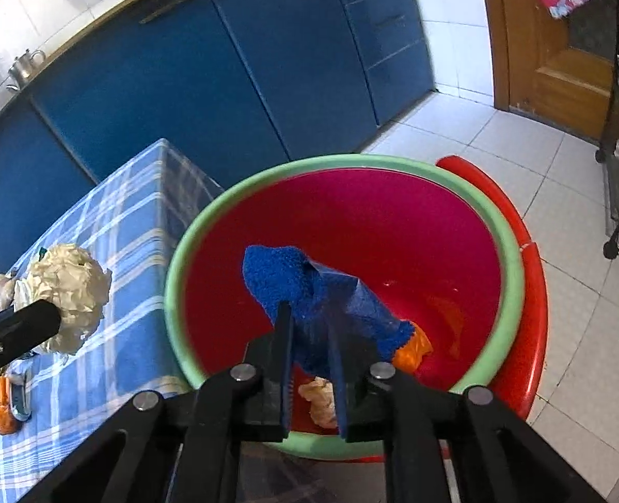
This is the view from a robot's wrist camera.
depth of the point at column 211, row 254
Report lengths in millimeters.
256
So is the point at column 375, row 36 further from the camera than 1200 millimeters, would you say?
No.
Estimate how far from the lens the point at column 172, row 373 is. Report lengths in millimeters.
175
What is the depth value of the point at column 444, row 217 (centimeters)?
25.1
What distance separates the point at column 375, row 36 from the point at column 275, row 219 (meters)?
0.926
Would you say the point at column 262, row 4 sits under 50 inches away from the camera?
Yes.
